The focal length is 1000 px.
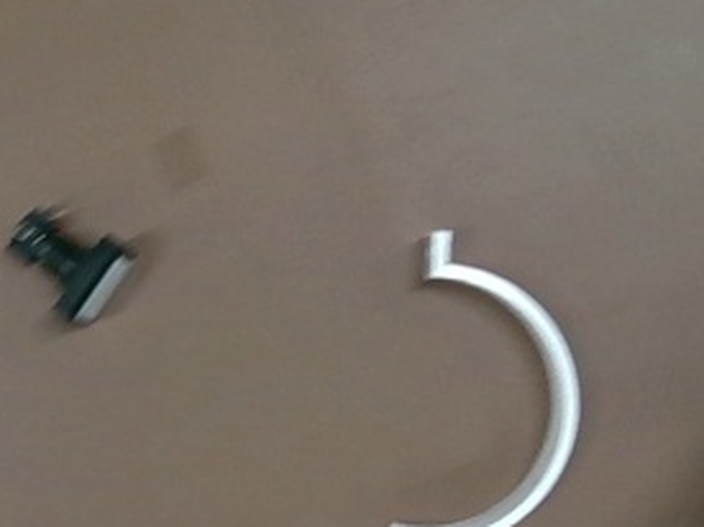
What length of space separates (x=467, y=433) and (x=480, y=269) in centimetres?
9.2

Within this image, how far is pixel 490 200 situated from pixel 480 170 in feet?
0.059

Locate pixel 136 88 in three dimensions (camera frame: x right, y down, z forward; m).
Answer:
(-0.120, -0.096, 0.558)

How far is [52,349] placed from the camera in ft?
1.794

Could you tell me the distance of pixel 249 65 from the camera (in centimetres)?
56.5

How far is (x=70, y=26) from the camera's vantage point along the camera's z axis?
557mm

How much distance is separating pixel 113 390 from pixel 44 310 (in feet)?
0.194

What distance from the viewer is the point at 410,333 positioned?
565mm

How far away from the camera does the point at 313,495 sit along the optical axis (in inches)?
21.87

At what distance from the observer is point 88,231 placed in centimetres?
55.2

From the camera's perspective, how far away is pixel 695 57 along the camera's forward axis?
0.586m

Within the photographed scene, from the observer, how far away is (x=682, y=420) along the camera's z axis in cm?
57.7

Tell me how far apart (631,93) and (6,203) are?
35.2 centimetres

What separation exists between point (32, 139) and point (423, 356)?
25.0 cm

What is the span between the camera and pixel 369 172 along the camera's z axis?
56.8 centimetres

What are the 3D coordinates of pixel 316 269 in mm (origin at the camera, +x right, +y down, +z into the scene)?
(-21, 4, 562)

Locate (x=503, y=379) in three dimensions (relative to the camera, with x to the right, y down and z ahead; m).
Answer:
(0.085, 0.067, 0.568)

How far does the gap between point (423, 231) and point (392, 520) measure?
16.4 cm
